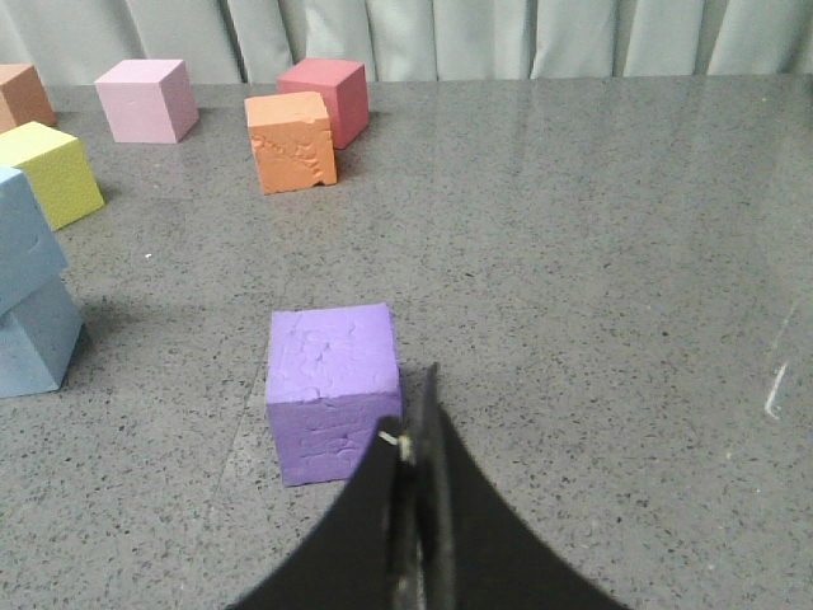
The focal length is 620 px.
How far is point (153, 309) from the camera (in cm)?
41.0
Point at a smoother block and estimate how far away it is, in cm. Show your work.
Location: (145, 94)
Edges: (147, 60), (147, 141)
Span in pixels = 141 - 60 = 81 px
Real span ≈ 7.7 cm
Distance from the camera = focal length · real span / span in pixels = 620 · 7.7 / 81 = 58.9 cm
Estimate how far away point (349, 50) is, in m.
0.693
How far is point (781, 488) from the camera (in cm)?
29.1
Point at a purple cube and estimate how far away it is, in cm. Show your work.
Location: (334, 381)
Edges: (327, 309), (339, 477)
Span in pixels = √((339 - 327)² + (477 - 309)²) = 168 px
Real span ≈ 8.1 cm
Distance from the camera = focal length · real span / span in pixels = 620 · 8.1 / 168 = 29.9 cm
